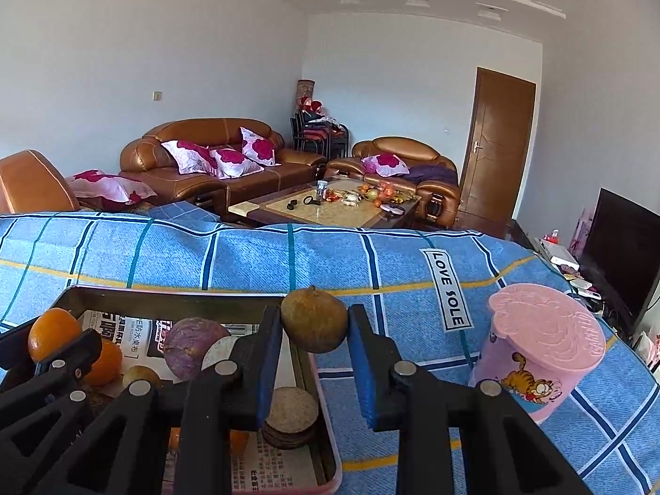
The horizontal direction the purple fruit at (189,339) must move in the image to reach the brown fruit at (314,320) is right.
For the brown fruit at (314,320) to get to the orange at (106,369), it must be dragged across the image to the left.
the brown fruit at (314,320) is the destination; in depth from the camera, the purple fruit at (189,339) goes closer
